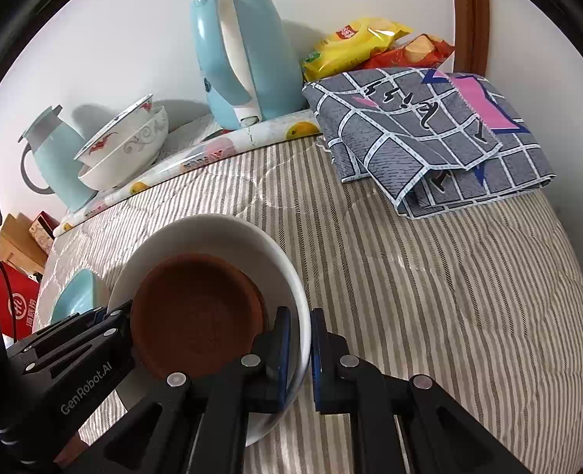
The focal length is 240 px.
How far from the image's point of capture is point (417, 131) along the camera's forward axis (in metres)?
0.189

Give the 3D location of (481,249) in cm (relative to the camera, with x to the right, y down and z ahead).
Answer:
(16.3, 0.8, 15.7)

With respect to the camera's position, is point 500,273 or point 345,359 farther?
point 500,273

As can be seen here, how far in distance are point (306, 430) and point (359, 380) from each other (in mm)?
99

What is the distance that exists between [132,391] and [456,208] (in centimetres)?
28.4

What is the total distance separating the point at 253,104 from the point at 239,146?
2.31 inches

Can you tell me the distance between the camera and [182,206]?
0.264 meters

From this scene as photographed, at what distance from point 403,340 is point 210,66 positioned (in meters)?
0.292

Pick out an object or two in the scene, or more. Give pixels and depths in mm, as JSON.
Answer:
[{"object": "white bowl", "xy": [217, 230], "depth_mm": 125}]

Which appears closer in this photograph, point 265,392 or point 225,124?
point 265,392

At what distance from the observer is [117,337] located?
0.280 ft

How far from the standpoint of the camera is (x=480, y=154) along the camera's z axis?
172 mm

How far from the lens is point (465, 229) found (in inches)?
6.70

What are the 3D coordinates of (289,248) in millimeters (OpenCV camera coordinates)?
(-2, 9, 198)

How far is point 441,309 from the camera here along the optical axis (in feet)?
0.467

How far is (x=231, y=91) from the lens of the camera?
0.732 ft

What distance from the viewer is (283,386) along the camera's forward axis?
0.067 m

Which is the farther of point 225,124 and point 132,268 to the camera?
point 225,124
